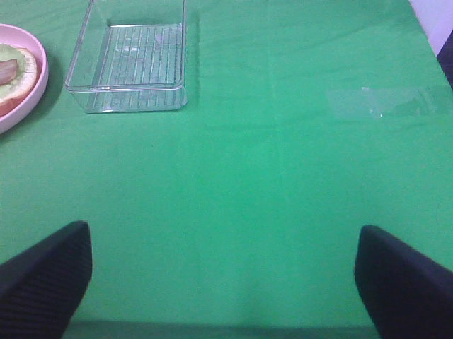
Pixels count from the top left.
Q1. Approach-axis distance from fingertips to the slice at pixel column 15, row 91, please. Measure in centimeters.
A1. 32.7 centimeters

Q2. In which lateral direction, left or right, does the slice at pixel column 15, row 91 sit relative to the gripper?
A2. Left

